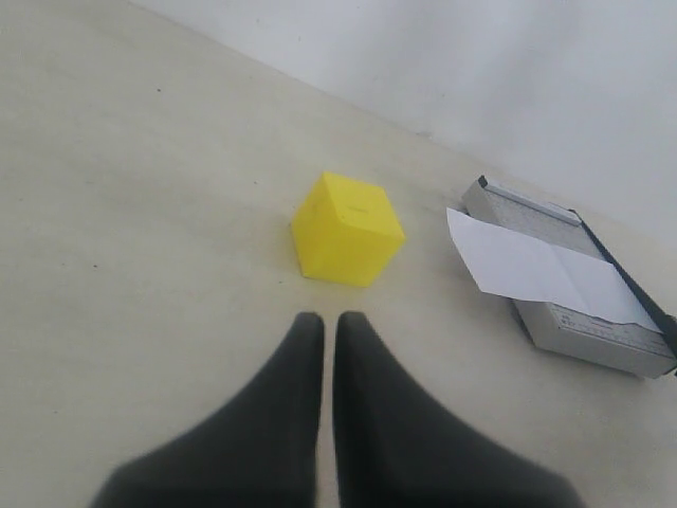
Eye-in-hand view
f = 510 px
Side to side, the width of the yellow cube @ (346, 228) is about 9.3 centimetres.
